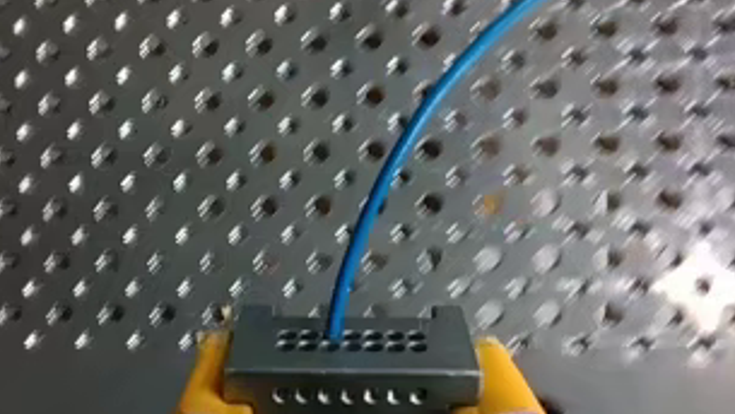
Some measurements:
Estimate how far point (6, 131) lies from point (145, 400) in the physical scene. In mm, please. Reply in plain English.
Point (6, 131) lies at a distance from point (145, 400) of about 114 mm.

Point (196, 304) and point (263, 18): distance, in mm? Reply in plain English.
Measured in 3D, the distance from point (196, 304) to point (263, 18) is 107 mm.

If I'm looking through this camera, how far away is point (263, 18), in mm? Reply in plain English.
From the viewpoint of this photo, point (263, 18) is 266 mm away.

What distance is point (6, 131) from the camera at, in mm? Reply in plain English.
The distance between the lens and point (6, 131) is 272 mm.

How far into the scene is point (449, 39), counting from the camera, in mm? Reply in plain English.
In this image, the depth of point (449, 39) is roughly 260 mm.

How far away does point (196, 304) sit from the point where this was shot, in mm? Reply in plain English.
Along the camera's viewing axis, point (196, 304) is 264 mm out.

